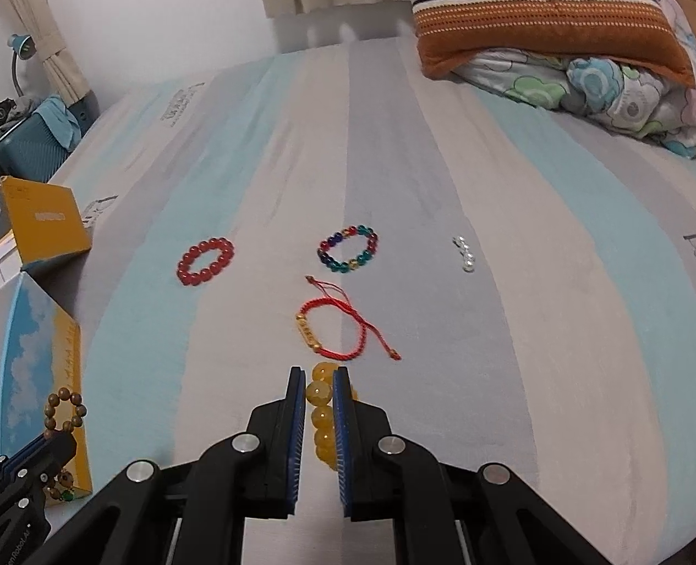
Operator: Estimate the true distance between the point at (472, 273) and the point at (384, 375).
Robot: 137 millimeters
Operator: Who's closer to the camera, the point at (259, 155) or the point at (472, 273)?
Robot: the point at (472, 273)
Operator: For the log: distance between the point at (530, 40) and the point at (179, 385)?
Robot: 846 millimeters
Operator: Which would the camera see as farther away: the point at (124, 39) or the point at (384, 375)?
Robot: the point at (124, 39)
